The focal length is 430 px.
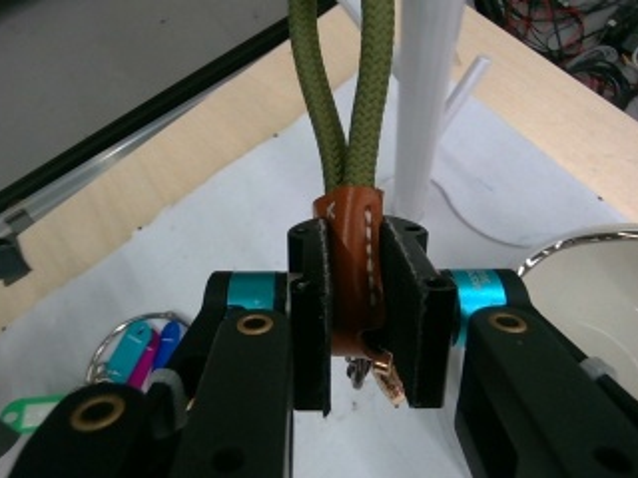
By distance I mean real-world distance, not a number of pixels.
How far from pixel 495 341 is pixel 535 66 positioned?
0.362 m

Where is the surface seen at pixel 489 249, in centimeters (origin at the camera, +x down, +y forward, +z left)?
(0.7, 27.3, -10.6)

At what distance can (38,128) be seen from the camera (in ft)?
4.068

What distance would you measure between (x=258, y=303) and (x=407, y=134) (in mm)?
147

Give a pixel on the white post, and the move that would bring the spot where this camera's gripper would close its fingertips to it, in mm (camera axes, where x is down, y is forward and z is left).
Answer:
(429,98), offset (-66, 71, -40)

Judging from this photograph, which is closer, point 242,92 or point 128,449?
point 128,449

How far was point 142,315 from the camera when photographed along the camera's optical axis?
0.300 m

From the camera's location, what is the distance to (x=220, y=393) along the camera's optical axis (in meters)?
0.055

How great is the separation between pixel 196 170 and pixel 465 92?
231 millimetres

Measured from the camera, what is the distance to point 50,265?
0.349m

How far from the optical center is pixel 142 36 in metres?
1.319

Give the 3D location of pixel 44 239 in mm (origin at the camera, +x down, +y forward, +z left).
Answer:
(1, 360, 232)

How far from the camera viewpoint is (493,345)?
0.065 m

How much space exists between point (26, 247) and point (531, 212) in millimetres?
394

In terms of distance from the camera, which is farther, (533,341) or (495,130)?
(495,130)

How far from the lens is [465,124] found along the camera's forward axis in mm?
324

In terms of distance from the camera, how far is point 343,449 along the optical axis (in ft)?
0.843

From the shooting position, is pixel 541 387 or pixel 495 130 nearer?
pixel 541 387
